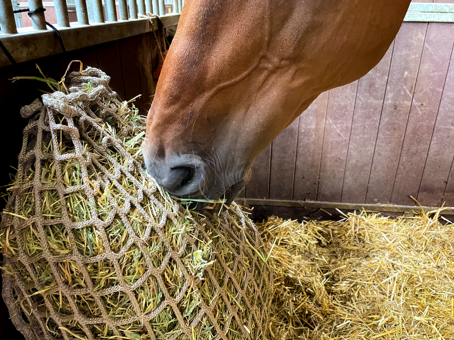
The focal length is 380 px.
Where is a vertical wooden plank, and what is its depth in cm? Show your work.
Pixel: (395, 111)
Edge pixels: (376, 202), (413, 22)
Apparent size = sqrt((413 - 376)^2 + (202 - 22)^2) = 184 px
Actual size ≈ 120.0 cm
Distance = focal length * actual size / apparent size = 380 * 120.0 / 184 = 247.8 cm
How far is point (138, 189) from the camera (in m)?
1.197
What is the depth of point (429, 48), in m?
2.313
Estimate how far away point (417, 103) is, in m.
2.452
